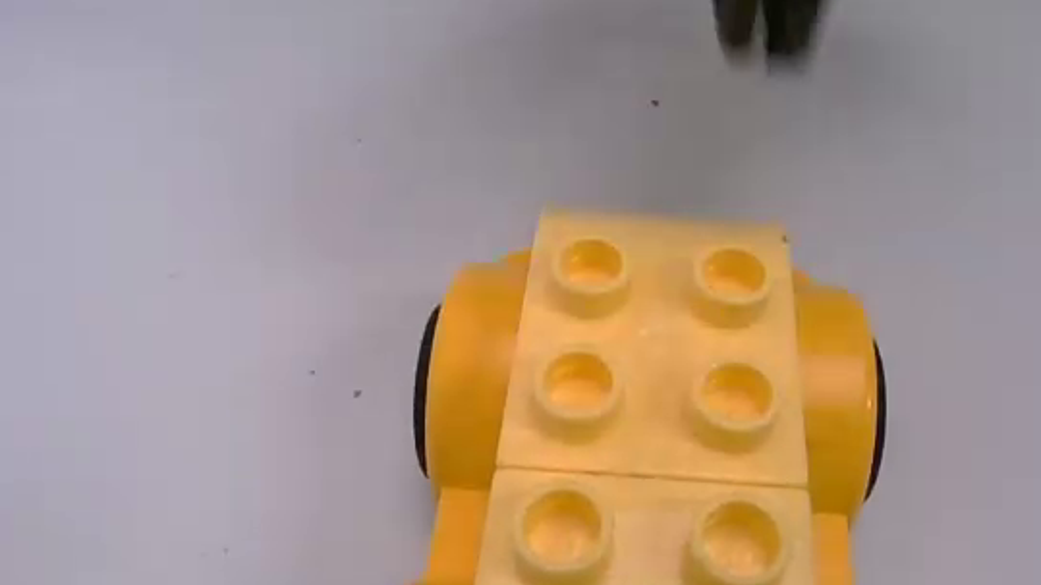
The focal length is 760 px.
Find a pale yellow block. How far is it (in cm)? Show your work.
Location: (653, 367)
Edges: (518, 338), (797, 357)
Apparent span = sqrt((797 - 518)^2 + (357 - 338)^2) = 280 px
Actual span ≈ 3.1 cm
Distance from the camera = focal length * actual span / apparent span = 760 * 3.1 / 280 = 8.4 cm
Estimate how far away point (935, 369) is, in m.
0.132
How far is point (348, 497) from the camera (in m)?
0.116
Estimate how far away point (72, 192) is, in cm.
14.9
